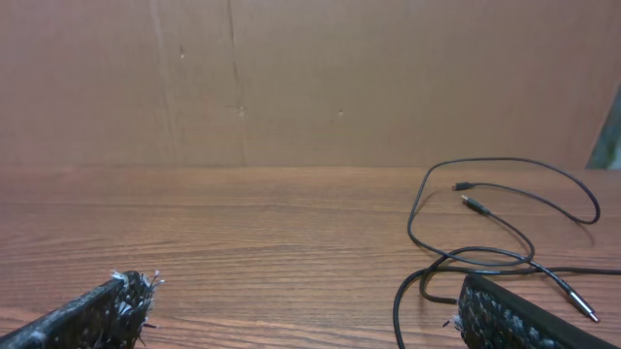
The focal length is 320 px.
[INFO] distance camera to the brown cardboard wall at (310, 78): 23 inches
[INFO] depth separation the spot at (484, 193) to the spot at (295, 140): 4 inches
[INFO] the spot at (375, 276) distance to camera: 14 inches
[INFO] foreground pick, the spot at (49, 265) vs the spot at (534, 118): The spot at (49, 265)
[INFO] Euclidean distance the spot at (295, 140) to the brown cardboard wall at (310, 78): 5 inches
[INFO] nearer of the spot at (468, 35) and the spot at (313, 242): The spot at (313, 242)
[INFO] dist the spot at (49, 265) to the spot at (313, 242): 13 inches
